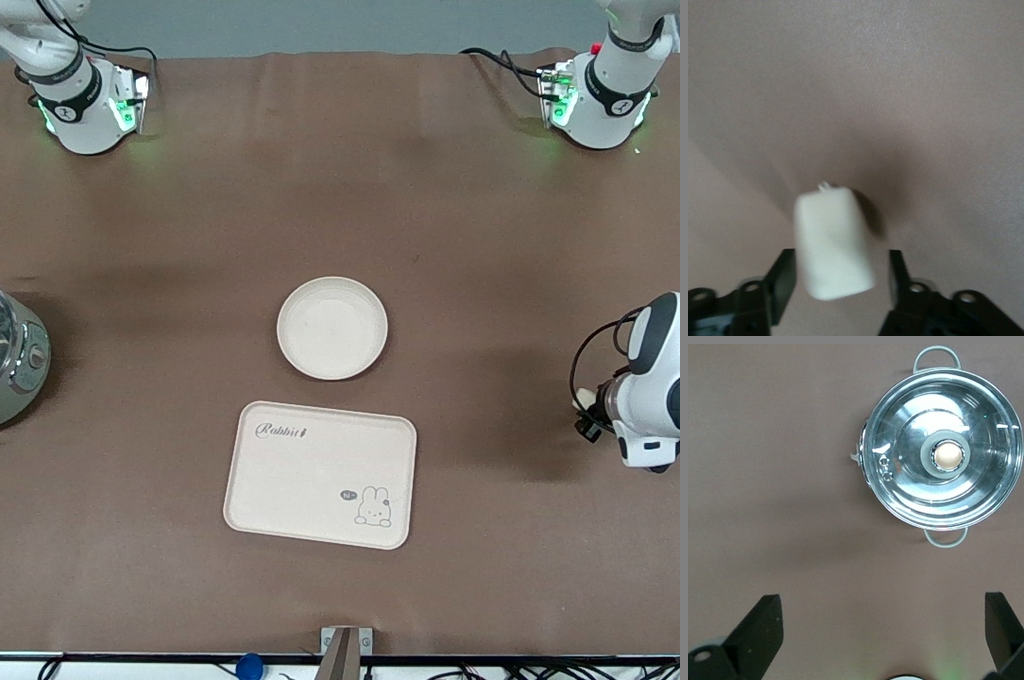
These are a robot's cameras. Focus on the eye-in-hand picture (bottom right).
Aligning with the steel pot at <941, 457>. Lateral correction? Vertical correction?
[A] 6 cm right; 5 cm down
[B] 6 cm left; 5 cm up
[C] 6 cm right; 5 cm up
[D] 6 cm left; 5 cm down
C
how far do the fingers have to go forward to get to the steel pot at <941, 457>
[A] 31 cm
[B] 14 cm
A
